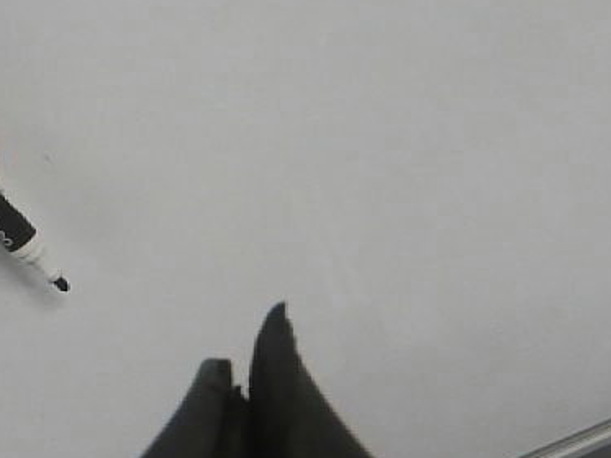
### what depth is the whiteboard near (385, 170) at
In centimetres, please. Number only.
40.8

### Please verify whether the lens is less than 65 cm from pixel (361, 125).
yes

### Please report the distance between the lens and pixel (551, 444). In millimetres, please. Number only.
504

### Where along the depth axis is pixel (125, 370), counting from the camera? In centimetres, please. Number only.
39.2

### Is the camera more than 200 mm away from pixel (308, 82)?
yes

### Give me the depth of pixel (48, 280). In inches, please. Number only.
14.3

